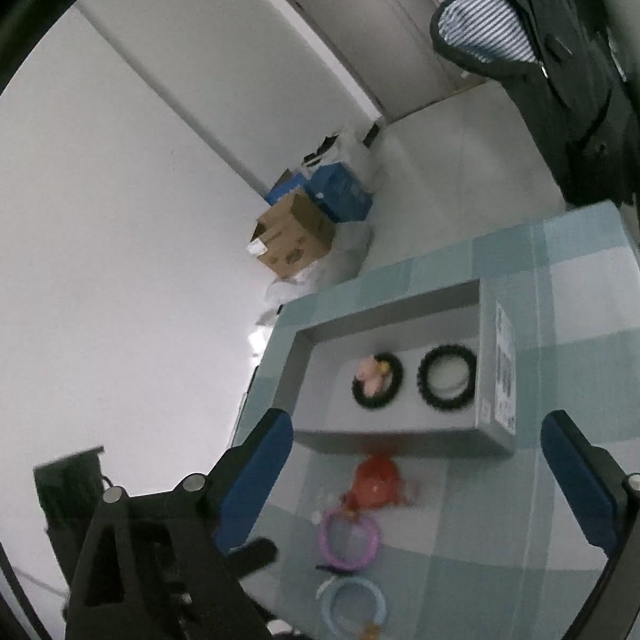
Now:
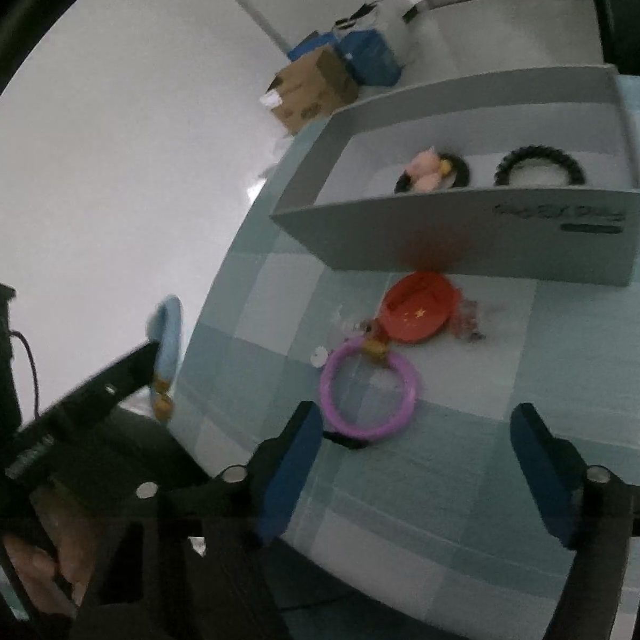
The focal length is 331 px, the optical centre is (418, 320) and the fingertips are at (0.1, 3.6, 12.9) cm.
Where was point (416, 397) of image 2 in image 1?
[378, 542]
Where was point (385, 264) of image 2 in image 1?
[351, 451]
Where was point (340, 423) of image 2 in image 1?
[334, 560]
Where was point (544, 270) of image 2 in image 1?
[452, 452]
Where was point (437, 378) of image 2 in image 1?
[390, 529]
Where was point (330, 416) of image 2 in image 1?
[328, 556]
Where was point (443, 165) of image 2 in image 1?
[382, 367]
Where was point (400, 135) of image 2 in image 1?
[346, 344]
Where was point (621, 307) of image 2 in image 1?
[508, 471]
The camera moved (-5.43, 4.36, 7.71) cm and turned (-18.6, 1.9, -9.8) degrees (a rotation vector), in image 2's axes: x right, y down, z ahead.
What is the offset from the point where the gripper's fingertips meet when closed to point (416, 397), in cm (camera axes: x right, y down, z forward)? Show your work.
Same point in image 1: (378, 542)
Lens distortion: too large to triangulate
Estimated depth ≈ 15.3 cm
Right of the camera = (x − centre x) × depth ÷ focal length = (416 − 418) × 15.3 ÷ 331 = -0.1 cm
Down from the camera = (y − centre y) × depth ÷ focal length = (397 − 320) × 15.3 ÷ 331 = 3.6 cm
From the fingertips = (right, down, depth) − fingertips = (-0.1, 3.6, 15.3) − (0.1, 3.6, 12.9) = (-0.2, 0.0, 2.4) cm
Would closing now pinch that exact spot? no
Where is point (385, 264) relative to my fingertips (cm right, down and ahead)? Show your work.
Same point in image 1: (351, 451)
Lens distortion: too large to triangulate
Estimated depth ≈ 18.6 cm
Right of the camera = (x − centre x) × depth ÷ focal length = (385 − 418) × 18.6 ÷ 331 = -1.9 cm
Down from the camera = (y − centre y) × depth ÷ focal length = (264 − 320) × 18.6 ÷ 331 = -3.1 cm
From the fingertips = (right, down, depth) − fingertips = (-1.9, -3.1, 18.6) − (0.1, 3.6, 12.9) = (-2.0, -6.7, 5.7) cm
Would closing now pinch that exact spot? no
